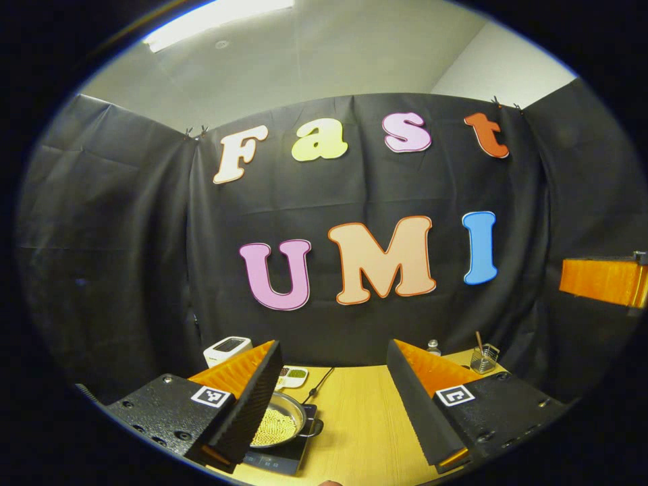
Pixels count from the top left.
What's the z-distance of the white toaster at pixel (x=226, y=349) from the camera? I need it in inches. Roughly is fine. 26 inches.
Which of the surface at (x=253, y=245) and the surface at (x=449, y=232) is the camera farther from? The surface at (x=253, y=245).
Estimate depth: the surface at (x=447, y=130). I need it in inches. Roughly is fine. 26 inches.
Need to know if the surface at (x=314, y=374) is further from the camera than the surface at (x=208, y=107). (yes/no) No.
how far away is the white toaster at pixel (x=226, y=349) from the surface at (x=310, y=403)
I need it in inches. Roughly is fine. 15 inches.
